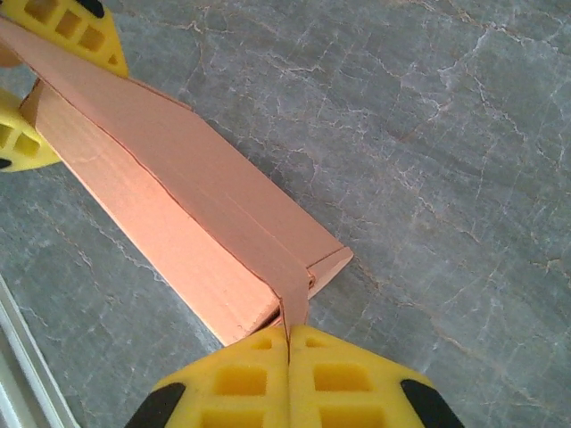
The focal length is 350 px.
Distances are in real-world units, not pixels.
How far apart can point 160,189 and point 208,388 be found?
78mm

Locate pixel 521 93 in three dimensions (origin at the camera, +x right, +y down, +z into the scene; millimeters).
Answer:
(140, -71, 209)

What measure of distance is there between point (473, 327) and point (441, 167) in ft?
0.312

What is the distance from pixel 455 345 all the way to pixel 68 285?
0.874 ft

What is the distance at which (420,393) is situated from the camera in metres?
0.060

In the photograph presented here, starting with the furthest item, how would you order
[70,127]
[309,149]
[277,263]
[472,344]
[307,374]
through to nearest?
[309,149] > [472,344] > [70,127] > [277,263] > [307,374]

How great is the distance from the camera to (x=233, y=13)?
26.0 cm

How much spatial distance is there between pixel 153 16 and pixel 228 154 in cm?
16.2

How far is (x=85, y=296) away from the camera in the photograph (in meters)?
0.252

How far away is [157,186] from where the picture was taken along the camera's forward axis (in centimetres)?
12.3

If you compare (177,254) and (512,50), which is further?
(512,50)

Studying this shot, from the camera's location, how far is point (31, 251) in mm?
269

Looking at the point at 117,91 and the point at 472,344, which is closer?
the point at 117,91

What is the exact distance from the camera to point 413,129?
0.219 meters

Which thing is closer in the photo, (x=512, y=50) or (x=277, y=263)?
(x=277, y=263)

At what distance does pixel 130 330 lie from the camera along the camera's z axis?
0.241 m

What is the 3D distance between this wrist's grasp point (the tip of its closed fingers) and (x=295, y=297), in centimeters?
1.9

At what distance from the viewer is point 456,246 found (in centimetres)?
20.4

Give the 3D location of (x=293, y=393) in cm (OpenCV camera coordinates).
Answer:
(0.1, 3.2, 6.1)

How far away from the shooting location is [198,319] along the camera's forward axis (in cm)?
23.2

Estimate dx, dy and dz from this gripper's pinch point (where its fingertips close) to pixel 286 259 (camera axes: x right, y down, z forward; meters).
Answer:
(-0.001, -0.017, 0.034)

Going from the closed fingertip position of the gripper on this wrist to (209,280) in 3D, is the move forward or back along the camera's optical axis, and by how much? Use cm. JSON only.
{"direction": "forward", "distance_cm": 2.0}

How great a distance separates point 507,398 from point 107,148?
0.234m

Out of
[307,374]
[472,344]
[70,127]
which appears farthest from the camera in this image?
[472,344]

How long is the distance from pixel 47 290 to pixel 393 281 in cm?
25.1

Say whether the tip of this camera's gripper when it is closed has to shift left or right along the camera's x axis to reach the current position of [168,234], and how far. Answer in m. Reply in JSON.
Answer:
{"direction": "left", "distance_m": 0.043}

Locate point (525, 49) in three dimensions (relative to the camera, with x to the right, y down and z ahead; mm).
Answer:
(145, -99, 212)
